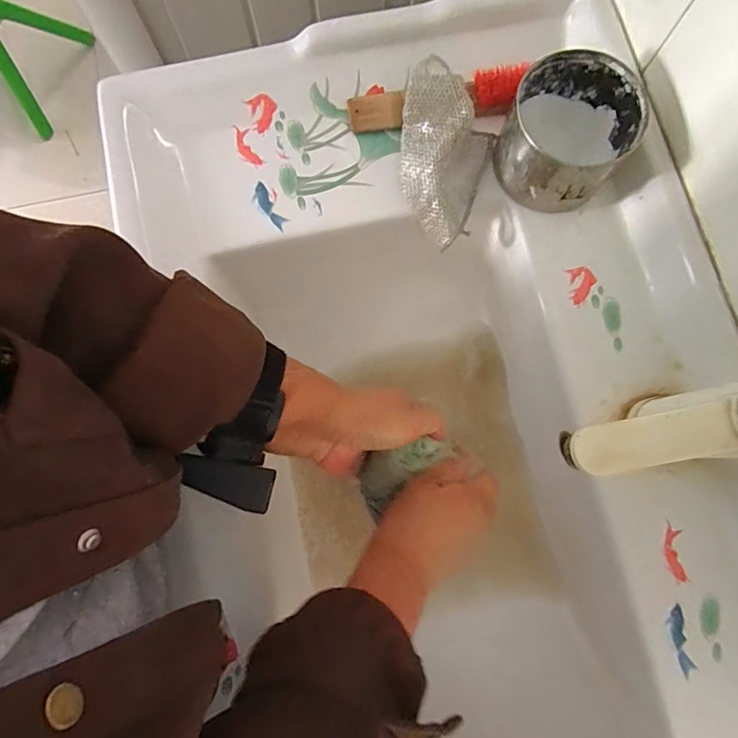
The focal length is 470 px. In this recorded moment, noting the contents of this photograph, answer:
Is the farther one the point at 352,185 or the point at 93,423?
the point at 352,185

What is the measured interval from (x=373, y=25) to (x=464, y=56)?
9.0cm

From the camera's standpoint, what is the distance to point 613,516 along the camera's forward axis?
1.317 ft

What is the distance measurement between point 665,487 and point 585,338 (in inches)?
5.40

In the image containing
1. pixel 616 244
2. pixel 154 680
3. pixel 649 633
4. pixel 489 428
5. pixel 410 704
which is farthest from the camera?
pixel 489 428

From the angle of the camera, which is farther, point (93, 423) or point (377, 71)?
point (377, 71)

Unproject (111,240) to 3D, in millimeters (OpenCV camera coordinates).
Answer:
(-141, -70, 260)

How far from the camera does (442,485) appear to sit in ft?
1.188

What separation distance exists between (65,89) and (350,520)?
5.625ft

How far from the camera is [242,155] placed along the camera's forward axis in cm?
43.8

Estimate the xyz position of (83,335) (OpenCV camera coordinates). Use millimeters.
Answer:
(-143, -17, 238)

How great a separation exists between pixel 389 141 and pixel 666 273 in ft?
0.885

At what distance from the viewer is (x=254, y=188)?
43.1 cm

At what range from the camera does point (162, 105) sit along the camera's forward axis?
1.444 feet

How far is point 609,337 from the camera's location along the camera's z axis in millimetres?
409

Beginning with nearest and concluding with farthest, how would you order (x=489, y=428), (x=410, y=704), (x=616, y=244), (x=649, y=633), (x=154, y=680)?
(x=154, y=680) < (x=410, y=704) < (x=649, y=633) < (x=616, y=244) < (x=489, y=428)

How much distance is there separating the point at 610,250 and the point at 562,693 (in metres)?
0.380

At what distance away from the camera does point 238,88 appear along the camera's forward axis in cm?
43.9

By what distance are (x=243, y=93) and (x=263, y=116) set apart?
27mm

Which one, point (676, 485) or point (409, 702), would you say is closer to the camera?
point (409, 702)

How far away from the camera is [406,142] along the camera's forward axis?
1.361 ft

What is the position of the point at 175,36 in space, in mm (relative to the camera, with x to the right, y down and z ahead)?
(-222, -380, 543)

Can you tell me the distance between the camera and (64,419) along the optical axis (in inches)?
7.85
